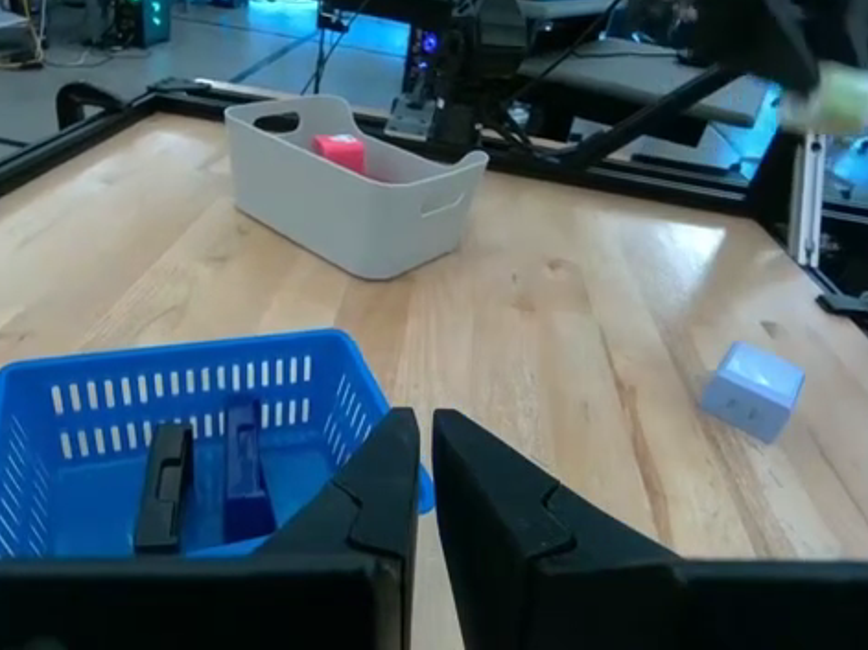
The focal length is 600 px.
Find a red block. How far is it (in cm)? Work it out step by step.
Location: (345, 144)
Edge pixels: (315, 134), (364, 159)
Apparent size = √((364 - 315)² + (159 - 134)²) = 55 px
True size ≈ 5.0 cm
Distance from the camera = focal length · true size / apparent size = 600 · 5.0 / 55 = 54.5 cm
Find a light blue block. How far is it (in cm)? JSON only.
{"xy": [754, 389], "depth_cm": 35.6}
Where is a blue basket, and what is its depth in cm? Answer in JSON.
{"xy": [78, 404], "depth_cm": 26.4}
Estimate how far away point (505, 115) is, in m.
0.705
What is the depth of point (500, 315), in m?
0.442
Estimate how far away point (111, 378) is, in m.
0.264
